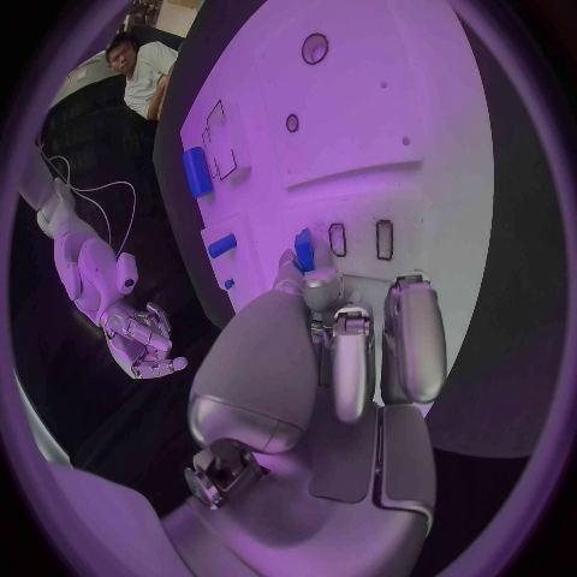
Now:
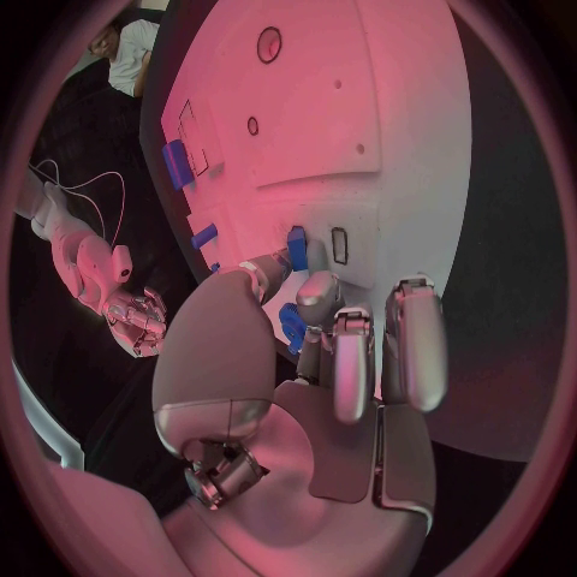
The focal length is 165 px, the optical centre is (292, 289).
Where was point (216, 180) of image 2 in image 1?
[240, 187]
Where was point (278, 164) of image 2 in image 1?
[319, 159]
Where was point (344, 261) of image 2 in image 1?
[388, 256]
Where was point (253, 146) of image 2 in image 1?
[291, 143]
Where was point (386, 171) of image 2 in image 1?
[427, 162]
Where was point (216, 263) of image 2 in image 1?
[231, 280]
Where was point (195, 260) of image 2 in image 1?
[203, 281]
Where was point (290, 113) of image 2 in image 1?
[335, 109]
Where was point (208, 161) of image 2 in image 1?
[237, 162]
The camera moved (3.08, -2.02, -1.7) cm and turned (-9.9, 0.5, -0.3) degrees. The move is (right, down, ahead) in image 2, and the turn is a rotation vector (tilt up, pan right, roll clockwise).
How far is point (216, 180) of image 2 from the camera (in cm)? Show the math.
Match in image 1: (240, 187)
Lens distortion: too large to triangulate
Estimated depth ≈ 17.9 cm
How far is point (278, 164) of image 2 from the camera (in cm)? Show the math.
Match in image 1: (319, 159)
Lens distortion: too large to triangulate
Estimated depth ≈ 11.0 cm
